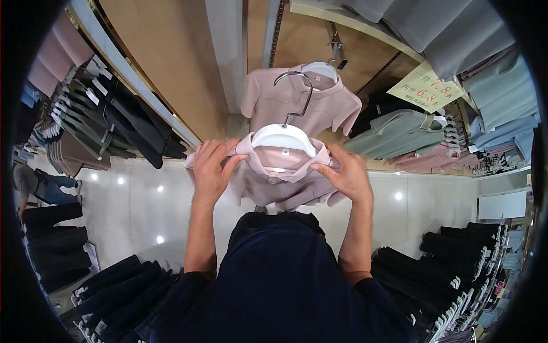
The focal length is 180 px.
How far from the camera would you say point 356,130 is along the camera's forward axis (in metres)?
1.227

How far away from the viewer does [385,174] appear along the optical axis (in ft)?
5.823

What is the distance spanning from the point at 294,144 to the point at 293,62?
680mm

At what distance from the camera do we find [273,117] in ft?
2.646

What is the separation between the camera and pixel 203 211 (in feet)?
1.088

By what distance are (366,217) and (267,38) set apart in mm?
773

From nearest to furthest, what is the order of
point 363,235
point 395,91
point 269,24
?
point 363,235 < point 395,91 < point 269,24

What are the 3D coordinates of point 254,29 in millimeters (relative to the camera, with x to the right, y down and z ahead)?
(-103, -583, 561)

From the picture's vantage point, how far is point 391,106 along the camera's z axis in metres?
0.912

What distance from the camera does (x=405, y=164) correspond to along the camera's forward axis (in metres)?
1.510

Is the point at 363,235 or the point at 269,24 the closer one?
the point at 363,235

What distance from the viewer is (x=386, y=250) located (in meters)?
1.522

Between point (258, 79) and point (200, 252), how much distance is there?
55.9 centimetres

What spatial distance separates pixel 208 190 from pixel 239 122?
141.5 centimetres

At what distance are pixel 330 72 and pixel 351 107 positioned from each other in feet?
0.690

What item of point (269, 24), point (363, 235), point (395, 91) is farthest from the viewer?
point (269, 24)

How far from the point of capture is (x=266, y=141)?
11.63 inches

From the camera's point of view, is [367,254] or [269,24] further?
[269,24]

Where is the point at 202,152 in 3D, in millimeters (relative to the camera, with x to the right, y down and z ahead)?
(-153, -30, 322)

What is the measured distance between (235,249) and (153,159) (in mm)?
517

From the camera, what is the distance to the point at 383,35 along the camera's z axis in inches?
9.90

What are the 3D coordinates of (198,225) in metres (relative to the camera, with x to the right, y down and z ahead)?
(-0.175, 0.126, 0.334)
